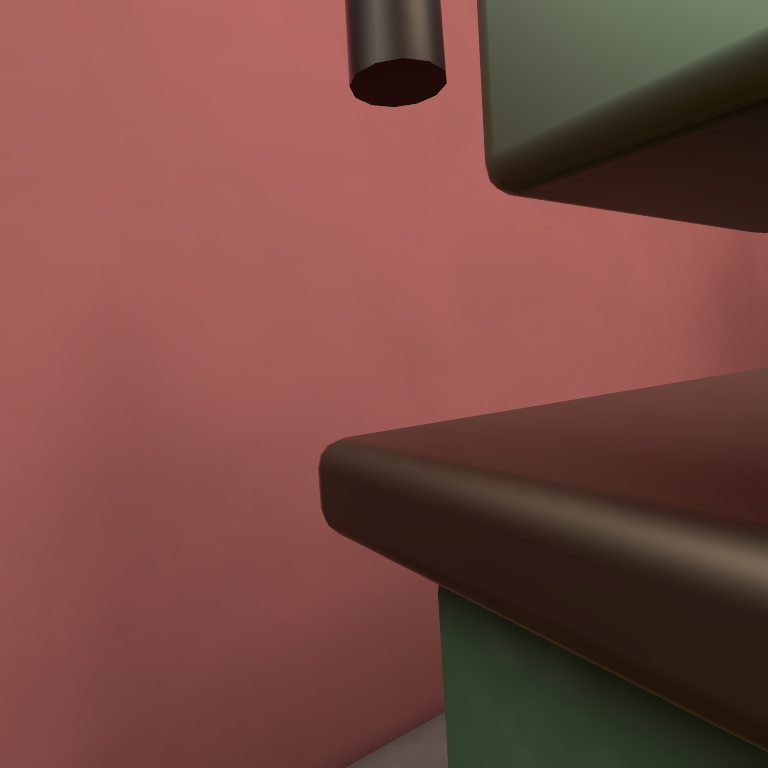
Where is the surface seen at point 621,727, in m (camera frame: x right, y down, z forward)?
(0.075, 0.109, 0.170)

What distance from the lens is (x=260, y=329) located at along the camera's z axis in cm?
70.8

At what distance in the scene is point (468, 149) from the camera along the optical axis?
90.8 cm

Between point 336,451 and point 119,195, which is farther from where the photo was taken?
point 119,195

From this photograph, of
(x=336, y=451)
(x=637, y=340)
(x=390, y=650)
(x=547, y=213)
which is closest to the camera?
(x=336, y=451)

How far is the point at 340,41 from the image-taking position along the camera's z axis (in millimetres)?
767

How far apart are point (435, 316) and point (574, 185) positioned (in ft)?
2.508

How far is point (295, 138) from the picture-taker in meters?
0.731

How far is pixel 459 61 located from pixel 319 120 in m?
0.309

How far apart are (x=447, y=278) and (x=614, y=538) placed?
78.4cm

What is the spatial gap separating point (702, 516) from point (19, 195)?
66.9 cm

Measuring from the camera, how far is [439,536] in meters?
0.190

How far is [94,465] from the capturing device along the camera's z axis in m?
0.602

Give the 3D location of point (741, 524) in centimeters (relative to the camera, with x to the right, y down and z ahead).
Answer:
(7.9, 3.1, 11.9)

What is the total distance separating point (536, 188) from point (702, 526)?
8.5 cm

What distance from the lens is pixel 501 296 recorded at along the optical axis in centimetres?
95.8

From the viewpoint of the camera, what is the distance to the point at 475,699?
22.8 centimetres

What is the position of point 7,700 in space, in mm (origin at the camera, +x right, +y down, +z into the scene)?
(-394, 332, 561)

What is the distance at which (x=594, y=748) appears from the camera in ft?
0.587

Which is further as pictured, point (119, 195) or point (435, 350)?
point (435, 350)

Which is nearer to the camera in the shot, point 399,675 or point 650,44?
point 650,44

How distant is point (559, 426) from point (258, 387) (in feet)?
1.681

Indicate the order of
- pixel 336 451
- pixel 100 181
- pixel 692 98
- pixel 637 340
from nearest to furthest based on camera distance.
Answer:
pixel 692 98
pixel 336 451
pixel 100 181
pixel 637 340
